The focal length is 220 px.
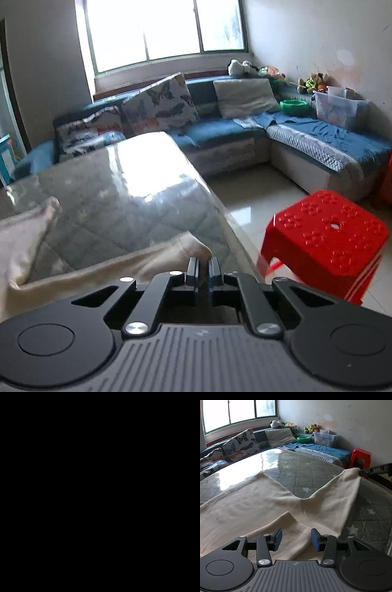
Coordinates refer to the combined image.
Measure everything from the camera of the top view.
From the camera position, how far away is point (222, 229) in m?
0.239

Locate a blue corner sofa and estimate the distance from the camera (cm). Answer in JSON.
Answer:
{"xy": [233, 132], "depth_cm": 155.4}

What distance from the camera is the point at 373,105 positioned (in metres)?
1.214

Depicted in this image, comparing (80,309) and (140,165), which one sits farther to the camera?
(140,165)

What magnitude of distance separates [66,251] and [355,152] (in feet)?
4.493

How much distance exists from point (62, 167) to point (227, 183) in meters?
1.250

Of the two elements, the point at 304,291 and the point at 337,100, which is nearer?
the point at 304,291

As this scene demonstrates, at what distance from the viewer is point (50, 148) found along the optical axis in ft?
5.168

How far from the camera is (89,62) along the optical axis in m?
2.076

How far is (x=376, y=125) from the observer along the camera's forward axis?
1.252 m

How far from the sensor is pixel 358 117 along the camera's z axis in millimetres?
1249

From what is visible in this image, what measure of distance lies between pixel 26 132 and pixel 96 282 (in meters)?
2.349

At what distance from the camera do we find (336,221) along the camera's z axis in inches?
19.29

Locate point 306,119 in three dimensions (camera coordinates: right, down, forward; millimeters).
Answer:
(877, -627, 1575)

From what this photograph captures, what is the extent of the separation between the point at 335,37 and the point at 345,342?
216.7 centimetres

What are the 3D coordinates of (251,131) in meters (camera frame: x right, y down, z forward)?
(0.400, -0.475, 1.566)

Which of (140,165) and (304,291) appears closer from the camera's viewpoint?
(304,291)

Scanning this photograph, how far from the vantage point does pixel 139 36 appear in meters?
2.204
